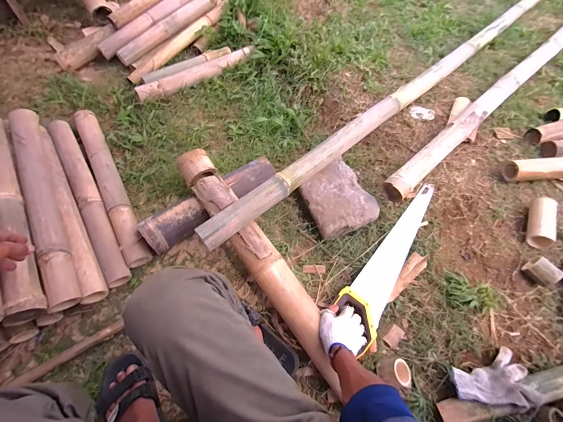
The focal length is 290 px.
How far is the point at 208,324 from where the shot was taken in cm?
35.0

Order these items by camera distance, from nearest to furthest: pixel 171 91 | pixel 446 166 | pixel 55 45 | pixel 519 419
pixel 519 419, pixel 446 166, pixel 171 91, pixel 55 45

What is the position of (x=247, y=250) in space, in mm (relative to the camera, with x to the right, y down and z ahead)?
(-86, 99, 724)

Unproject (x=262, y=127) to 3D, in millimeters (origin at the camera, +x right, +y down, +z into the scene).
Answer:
(-69, -313, 1070)

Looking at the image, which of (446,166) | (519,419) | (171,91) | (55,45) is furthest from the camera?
(55,45)

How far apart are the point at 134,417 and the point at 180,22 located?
4.402 feet

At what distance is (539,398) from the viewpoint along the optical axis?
2.044ft

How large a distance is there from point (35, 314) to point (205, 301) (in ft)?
1.720

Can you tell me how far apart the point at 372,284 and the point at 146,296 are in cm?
63.2

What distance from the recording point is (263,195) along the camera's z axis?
72.1cm

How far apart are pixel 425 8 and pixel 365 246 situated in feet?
4.455

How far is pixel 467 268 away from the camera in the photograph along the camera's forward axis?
0.808 meters

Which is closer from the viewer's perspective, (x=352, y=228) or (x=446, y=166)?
(x=352, y=228)

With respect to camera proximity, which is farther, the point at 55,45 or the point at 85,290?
the point at 55,45

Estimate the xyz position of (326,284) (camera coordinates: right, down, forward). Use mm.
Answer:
(132, 214, 838)

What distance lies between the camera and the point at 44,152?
823 millimetres

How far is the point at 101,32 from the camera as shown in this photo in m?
1.115

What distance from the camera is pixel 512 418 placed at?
65.2 centimetres

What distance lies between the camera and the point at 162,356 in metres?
0.336

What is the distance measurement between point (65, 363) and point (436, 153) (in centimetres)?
111.8

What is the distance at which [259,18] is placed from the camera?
1.239 metres

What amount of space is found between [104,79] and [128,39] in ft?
0.600

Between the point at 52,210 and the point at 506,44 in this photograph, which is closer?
the point at 52,210
